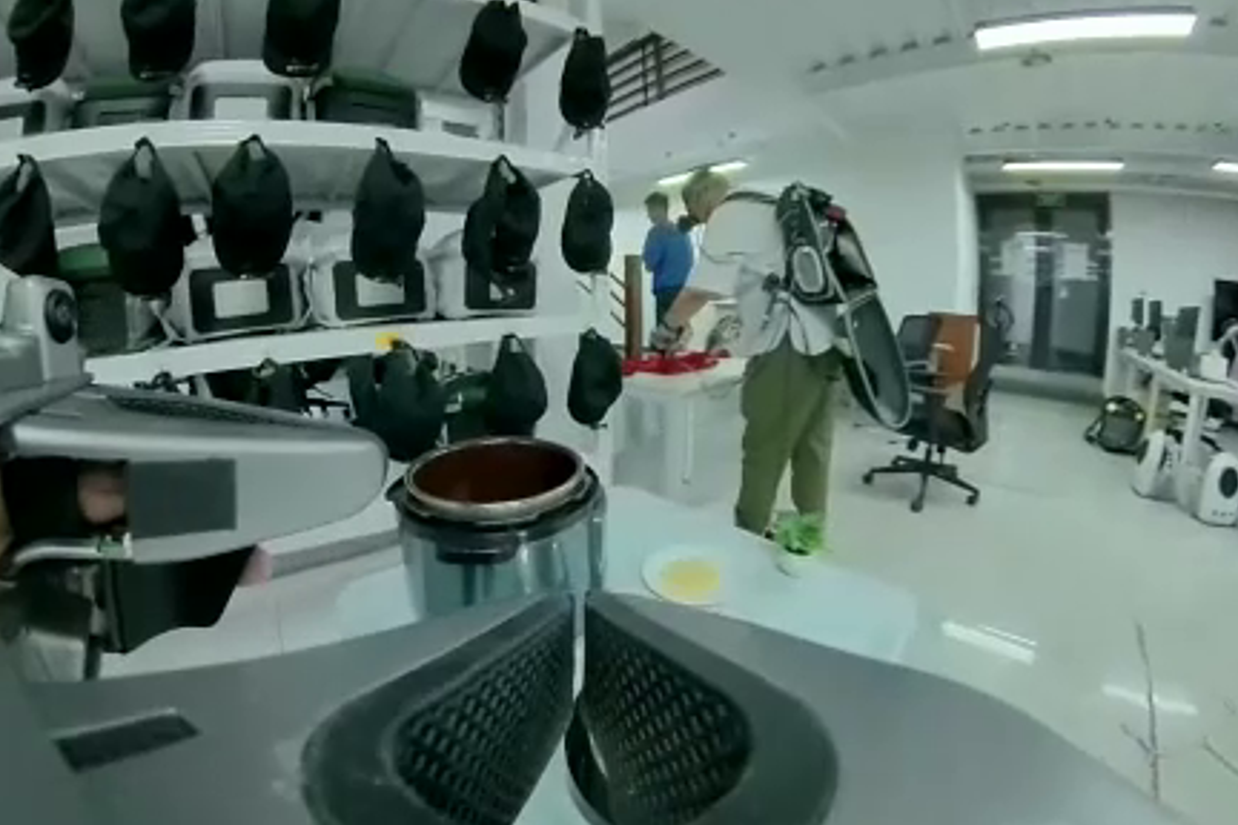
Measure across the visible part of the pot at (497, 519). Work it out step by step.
True span ~ 22.3 cm
Edge pixels: (401, 536), (601, 502)
Span in pixels = sqrt((601 - 401)**2 + (536 - 502)**2) = 203 px
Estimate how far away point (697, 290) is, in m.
1.384
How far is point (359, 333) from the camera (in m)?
0.831
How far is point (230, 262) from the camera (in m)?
0.661
